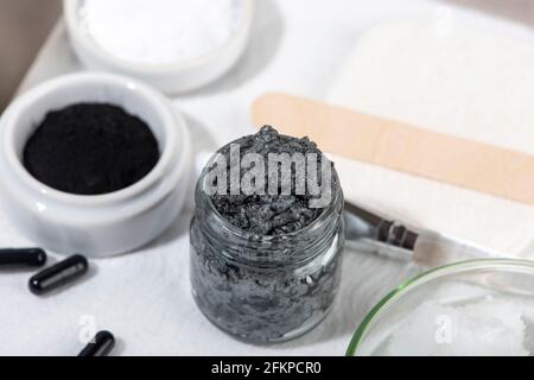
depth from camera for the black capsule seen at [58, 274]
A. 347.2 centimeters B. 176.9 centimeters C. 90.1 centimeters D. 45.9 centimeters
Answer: D.
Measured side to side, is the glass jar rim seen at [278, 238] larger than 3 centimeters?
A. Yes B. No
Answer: A.
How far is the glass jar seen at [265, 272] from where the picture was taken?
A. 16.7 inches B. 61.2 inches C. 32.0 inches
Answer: A.
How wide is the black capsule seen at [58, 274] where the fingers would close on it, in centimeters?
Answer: 0.7 centimeters
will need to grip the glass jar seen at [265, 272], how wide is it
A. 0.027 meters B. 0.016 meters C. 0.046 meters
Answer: C.
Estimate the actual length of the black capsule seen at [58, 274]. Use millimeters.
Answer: 21 millimeters
